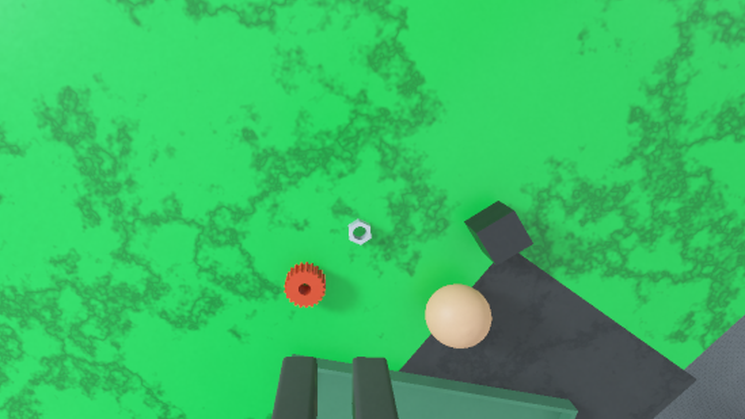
Q1. How far forward along the gripper's pointing direction does the gear sit relative to the gripper's fingertips? Answer in a sentence.
A1. The approach depth from the fingertips to the gear is about 260 millimeters.

Q2. Moving forward 700 millimeters along where it's aimed, does the hand stay short of the nut? Write 1 for yes and 0 for no.
A2. 0

Q3. Tell me the along-axis distance from the gripper's tips to the block. Answer in a sentence.
A3. For the fingertips to be even with the block, the arm must advance 241 millimeters.

Q4. Please estimate the fingertips' distance from the ball. Answer in a sentence.
A4. The distance from the fingertips to the ball is 265 millimeters.

Q5. lateral offset of the nut from the end effector's fingertips. Answer in a sentence.
A5. The side offset from the fingertips to the nut works out to 23 millimeters right.

Q6. Up or down in the image to point at the spot at pixel (429, 178)? Answer in a sentence.
A6. To point right at the spot at pixel (429, 178), the image-frame shift for the gripper is up.

